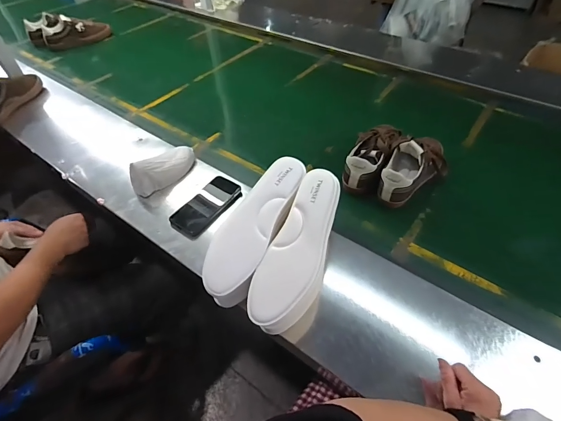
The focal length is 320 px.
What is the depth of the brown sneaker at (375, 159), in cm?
78.0
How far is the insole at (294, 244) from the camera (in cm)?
51.2
